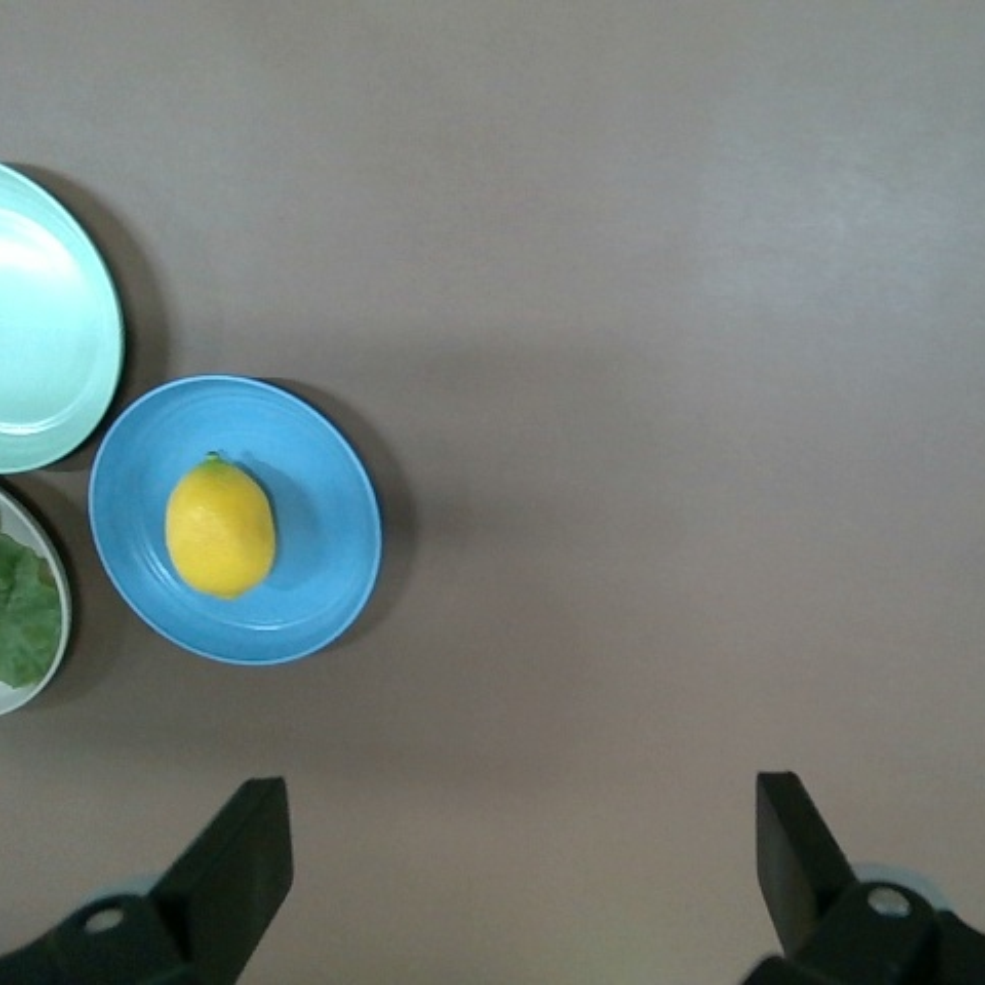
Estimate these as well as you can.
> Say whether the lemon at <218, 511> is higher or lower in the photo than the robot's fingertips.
In the photo, the lemon at <218, 511> appears higher than the robot's fingertips.
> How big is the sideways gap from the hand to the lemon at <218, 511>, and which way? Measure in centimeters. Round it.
20 cm left or so.
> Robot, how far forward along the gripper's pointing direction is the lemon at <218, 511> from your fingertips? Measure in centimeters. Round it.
32 cm from the fingertips.
